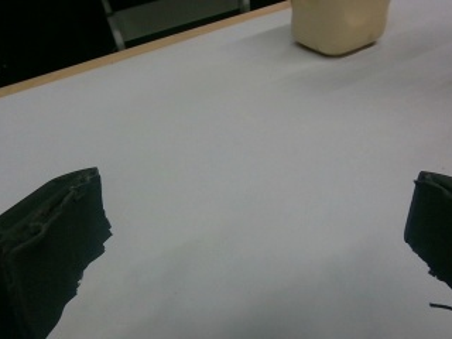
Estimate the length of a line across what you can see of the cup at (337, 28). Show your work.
Real span ≈ 9.8 cm
Edge pixels: (291, 28), (384, 28)
Apparent span = 384 − 291 = 93 px
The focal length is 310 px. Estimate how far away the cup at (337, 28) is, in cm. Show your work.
Depth = focal length × real span / apparent span = 310 × 9.8 / 93 = 32.7 cm
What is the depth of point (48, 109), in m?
0.323
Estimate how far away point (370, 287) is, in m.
0.146
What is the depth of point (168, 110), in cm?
29.1
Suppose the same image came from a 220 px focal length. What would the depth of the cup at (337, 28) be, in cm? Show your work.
Depth = focal length × real span / apparent span = 220 × 9.8 / 93 = 23.2 cm
